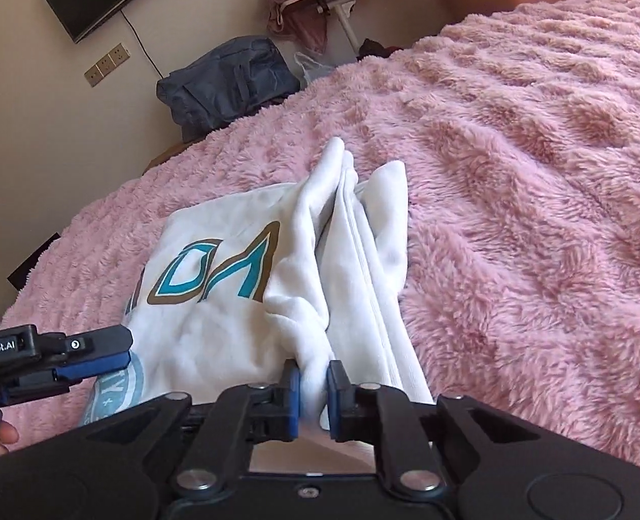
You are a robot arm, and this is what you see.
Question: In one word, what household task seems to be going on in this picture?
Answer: Folding

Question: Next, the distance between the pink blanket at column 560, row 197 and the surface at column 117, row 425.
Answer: 25.9cm

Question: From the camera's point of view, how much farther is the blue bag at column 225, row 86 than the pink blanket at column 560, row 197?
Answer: 110.3cm

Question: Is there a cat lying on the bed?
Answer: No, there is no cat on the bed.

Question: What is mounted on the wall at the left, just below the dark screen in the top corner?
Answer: Wall outlets or switches

